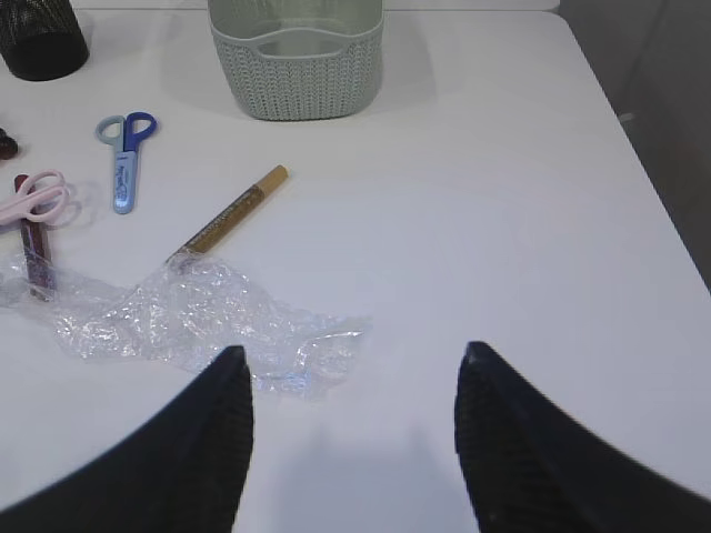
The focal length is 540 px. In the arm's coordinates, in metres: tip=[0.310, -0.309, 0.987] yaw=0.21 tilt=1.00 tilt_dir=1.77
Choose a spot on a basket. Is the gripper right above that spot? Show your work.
Basket: pixel (298, 57)
Going straight down, the gripper lands at: (338, 509)
Offset right in the picture: about -0.035 m
Offset up in the picture: about 0.338 m
Picture right, in the arm's axes = (cos(yaw), sin(yaw)) = (cos(0.21), sin(0.21)) = (0.978, 0.208)
Picture up, in the arm's axes = (-sin(yaw), cos(yaw)) = (-0.208, 0.978)
Move = offset right * picture right + offset up * picture up = -0.035 * (0.978, 0.208) + 0.338 * (-0.208, 0.978) = (-0.105, 0.323) m
Target = tip + move = (0.310, -0.309) + (-0.105, 0.323) = (0.205, 0.014) m
Distance to move = sqrt((-0.105)^2 + 0.323^2) = 0.340 m
Lined up (within 0.02 m)? 0.340 >= 0.02, so no
